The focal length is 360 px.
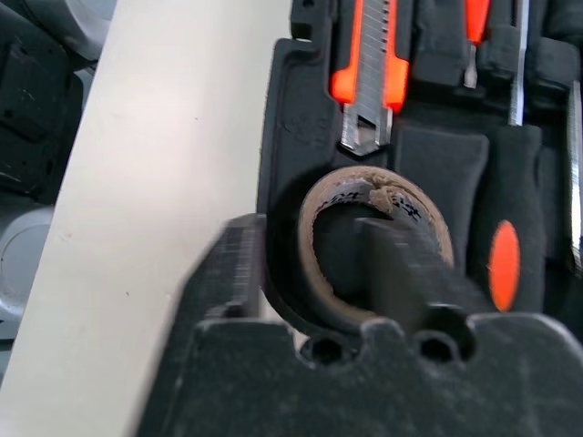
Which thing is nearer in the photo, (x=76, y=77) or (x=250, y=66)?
(x=250, y=66)

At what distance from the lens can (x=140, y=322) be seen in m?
0.142

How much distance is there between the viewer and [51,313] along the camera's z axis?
141 millimetres

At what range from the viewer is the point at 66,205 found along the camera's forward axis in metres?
0.150

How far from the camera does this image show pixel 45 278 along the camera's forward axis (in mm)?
144

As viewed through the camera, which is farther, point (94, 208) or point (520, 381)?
point (94, 208)

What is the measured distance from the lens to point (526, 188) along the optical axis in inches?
5.19

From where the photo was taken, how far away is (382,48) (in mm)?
144

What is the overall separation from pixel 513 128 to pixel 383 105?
0.051 meters

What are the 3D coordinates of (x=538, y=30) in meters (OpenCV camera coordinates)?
(0.106, -0.078, 0.150)

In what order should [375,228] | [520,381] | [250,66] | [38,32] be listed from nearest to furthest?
[520,381]
[375,228]
[250,66]
[38,32]

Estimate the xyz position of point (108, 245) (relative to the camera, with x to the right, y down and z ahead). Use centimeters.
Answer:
(-7.4, 1.2, 14.7)

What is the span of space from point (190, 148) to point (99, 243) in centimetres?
5.5

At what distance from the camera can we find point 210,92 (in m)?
0.163

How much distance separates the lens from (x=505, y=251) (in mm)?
125

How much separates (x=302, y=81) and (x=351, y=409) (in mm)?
119

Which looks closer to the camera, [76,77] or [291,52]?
[291,52]

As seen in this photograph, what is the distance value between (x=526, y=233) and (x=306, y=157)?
83 mm

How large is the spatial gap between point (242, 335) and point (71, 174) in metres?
0.129

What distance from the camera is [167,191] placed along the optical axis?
0.153m

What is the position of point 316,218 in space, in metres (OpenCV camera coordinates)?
(0.011, 0.001, 0.134)

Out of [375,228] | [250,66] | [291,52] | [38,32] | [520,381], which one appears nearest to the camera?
[520,381]
